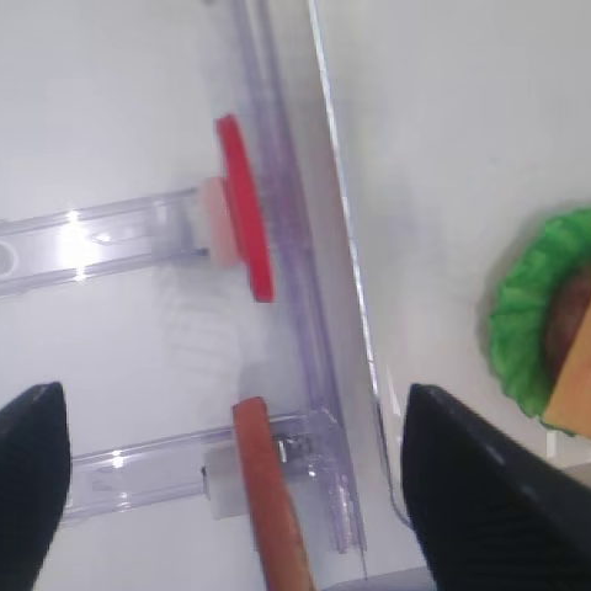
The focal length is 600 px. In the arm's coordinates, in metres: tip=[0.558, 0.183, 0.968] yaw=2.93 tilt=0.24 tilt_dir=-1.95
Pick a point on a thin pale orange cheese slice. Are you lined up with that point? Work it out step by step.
Thin pale orange cheese slice: pixel (587, 400)
Where the gripper would land: (214, 273)
Error right in the picture: about 0.169 m
Error up in the picture: about -0.055 m
Picture right, in the arm's axes = (cos(yaw), sin(yaw)) = (cos(2.93), sin(2.93)) = (-0.978, 0.210)
Picture up, in the arm's axes = (-sin(yaw), cos(yaw)) = (-0.210, -0.978)
Move = error right * picture right + error up * picture up = 0.169 * (-0.978, 0.210) + (-0.055) * (-0.210, -0.978) = (-0.154, 0.089) m
New position = tip + move = (0.558, 0.183) + (-0.154, 0.089) = (0.404, 0.272) m
Length of the move = sqrt((-0.154)^2 + 0.089^2) = 0.178 m
Lined up (within 0.02 m)? 0.178 >= 0.02, so no
